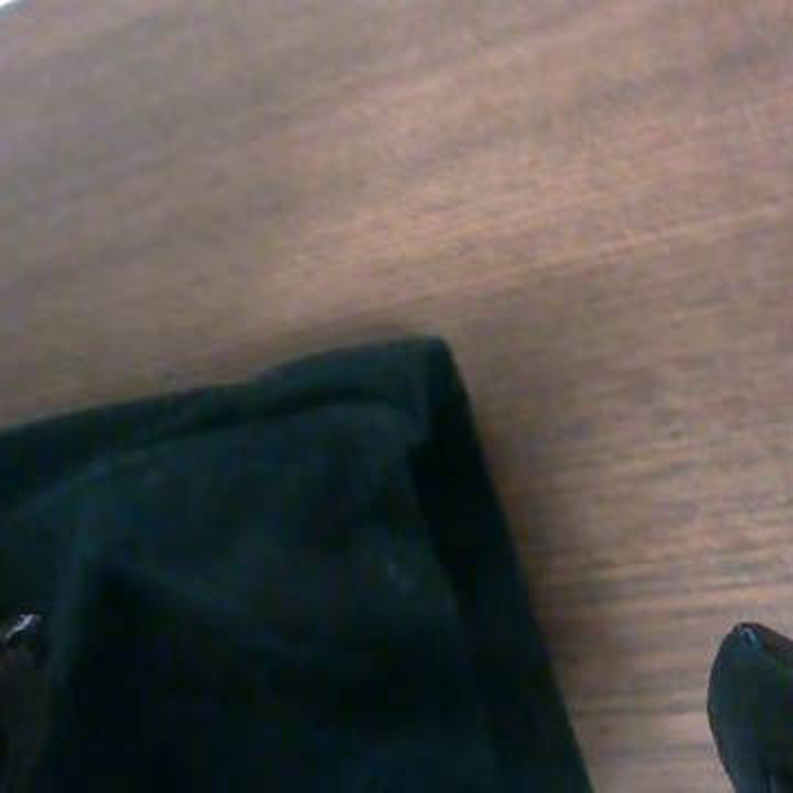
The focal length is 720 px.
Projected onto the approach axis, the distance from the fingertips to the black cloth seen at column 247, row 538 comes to 6 centimeters.
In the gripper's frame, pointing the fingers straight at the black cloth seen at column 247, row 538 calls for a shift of 3 centimeters left and 3 centimeters down.
